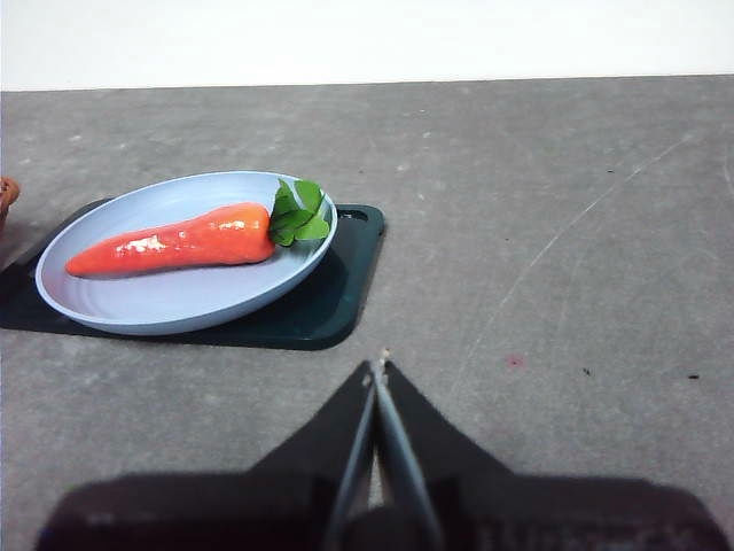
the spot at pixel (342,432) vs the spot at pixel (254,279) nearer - the spot at pixel (342,432)
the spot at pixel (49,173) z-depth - 53.8 centimeters
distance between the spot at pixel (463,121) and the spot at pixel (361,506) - 53.5 centimeters
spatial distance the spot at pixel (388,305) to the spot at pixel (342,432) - 24.0 centimeters
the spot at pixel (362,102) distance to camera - 65.6 centimeters
